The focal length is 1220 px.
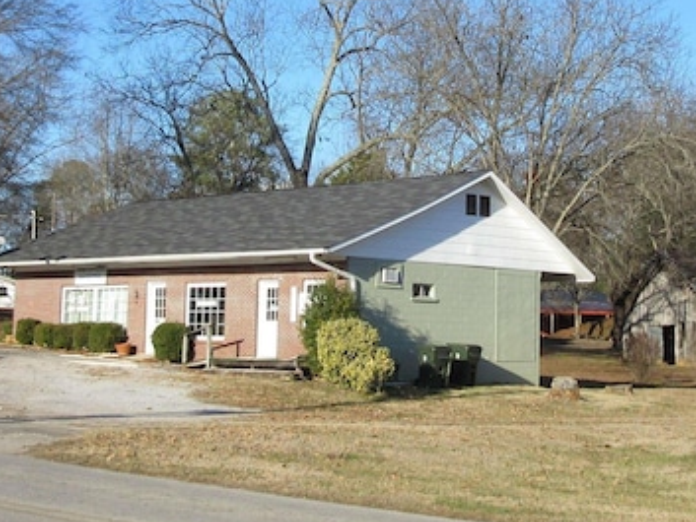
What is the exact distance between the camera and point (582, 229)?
44.5m

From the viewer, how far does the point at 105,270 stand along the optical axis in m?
34.5

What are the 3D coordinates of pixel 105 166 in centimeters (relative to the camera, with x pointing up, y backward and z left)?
(538, -6947, 1377)

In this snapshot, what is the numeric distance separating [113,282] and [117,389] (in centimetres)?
1014

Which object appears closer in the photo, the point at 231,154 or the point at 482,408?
the point at 482,408

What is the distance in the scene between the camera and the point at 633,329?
54.1 metres

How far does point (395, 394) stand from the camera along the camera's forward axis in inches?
1070

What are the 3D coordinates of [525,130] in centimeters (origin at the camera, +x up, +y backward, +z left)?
(451, -4220, -616)

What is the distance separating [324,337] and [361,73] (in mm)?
26436

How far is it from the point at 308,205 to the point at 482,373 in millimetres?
6662

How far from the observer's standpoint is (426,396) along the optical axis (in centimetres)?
2718

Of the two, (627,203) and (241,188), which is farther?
(241,188)

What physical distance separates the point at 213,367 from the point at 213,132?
31.9m

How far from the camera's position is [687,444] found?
20.3 meters

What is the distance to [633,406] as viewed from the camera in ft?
94.3

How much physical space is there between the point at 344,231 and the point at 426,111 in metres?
16.5

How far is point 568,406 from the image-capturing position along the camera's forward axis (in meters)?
27.7

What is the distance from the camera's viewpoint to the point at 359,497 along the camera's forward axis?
43.3 ft

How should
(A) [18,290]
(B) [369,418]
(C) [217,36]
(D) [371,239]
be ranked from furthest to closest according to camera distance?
(C) [217,36] → (A) [18,290] → (D) [371,239] → (B) [369,418]

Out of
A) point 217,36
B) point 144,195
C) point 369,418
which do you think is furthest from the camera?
point 144,195

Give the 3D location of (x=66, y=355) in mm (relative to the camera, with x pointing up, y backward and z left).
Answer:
(-2494, -32241, 7427)

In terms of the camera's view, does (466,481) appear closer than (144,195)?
Yes

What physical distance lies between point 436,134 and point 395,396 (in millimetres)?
19716
